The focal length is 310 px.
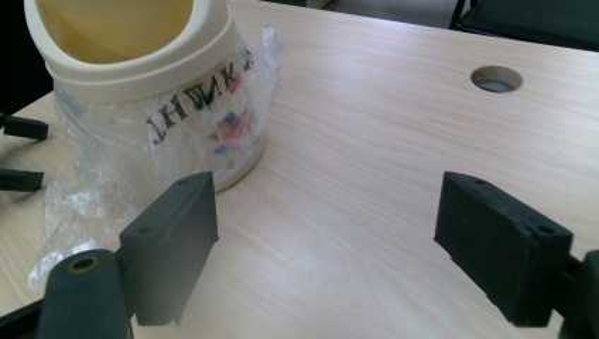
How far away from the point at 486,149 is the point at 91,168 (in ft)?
1.13

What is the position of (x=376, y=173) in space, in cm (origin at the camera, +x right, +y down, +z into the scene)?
(7.2, 0.2, 28.1)

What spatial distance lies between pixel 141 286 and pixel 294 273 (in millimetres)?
176

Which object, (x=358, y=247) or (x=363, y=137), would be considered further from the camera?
(x=363, y=137)

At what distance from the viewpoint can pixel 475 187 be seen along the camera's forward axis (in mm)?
85

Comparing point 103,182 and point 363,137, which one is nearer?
point 103,182

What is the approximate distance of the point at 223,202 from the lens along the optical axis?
28.5 centimetres

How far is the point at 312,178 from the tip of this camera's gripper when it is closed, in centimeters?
17.6

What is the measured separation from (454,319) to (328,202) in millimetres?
124

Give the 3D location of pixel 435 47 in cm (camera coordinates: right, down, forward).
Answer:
(17.8, -15.9, 39.5)

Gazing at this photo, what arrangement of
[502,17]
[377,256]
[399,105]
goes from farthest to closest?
[502,17] → [399,105] → [377,256]

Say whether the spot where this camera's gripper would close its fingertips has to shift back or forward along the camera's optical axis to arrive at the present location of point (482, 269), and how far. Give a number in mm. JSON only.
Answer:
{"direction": "back", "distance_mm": 32}

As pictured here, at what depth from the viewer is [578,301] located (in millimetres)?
62

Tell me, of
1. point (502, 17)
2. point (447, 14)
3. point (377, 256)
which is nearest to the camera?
point (377, 256)

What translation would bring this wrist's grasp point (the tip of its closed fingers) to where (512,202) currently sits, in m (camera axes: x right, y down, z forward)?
(0.045, 0.000, -0.035)

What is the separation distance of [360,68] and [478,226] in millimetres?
342

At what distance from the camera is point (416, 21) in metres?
1.79

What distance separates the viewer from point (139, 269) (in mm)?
67

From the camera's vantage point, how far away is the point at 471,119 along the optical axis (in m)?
0.31

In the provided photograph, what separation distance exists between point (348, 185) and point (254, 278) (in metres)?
0.11

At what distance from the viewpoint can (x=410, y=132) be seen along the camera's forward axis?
307 millimetres

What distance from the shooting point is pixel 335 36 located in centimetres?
45.2

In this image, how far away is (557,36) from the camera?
0.81 metres

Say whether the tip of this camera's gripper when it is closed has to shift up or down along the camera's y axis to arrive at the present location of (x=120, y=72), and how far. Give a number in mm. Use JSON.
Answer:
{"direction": "up", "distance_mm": 67}

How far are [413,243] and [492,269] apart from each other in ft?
0.54

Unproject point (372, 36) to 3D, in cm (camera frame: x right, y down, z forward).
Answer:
(10.6, -19.2, 43.7)
